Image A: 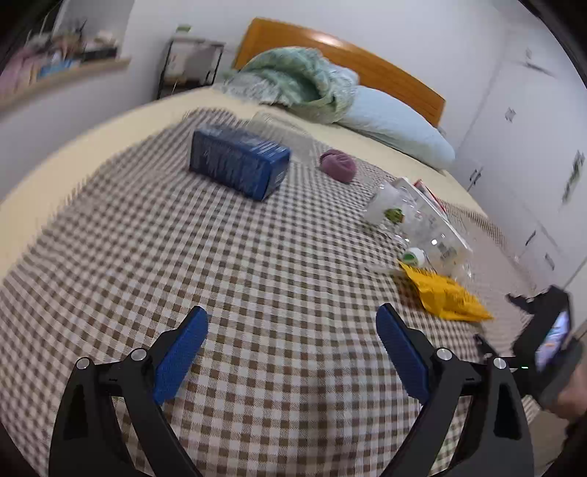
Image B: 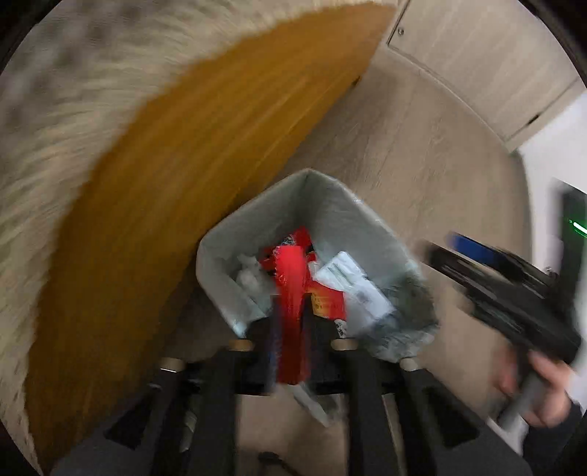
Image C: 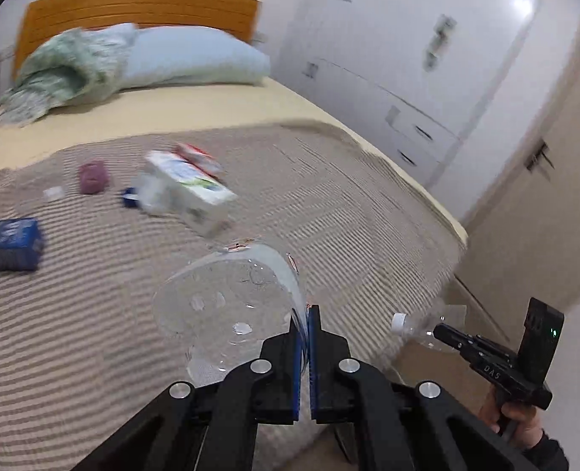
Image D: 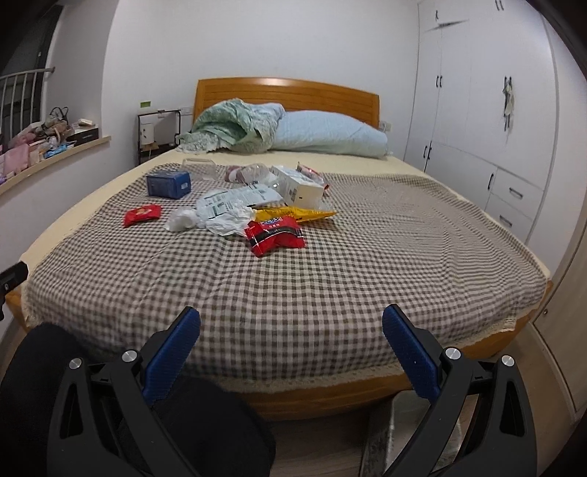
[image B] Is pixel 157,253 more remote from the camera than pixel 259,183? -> No.
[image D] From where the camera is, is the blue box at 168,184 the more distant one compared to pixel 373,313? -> Yes.
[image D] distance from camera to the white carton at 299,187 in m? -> 0.510
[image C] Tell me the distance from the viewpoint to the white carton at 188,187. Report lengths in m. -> 0.419
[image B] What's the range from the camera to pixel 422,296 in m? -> 0.251
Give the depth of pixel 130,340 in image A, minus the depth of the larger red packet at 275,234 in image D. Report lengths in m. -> -0.235
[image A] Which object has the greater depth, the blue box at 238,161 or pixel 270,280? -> blue box at 238,161
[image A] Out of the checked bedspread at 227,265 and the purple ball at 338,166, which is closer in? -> checked bedspread
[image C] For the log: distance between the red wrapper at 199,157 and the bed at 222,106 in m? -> 0.520
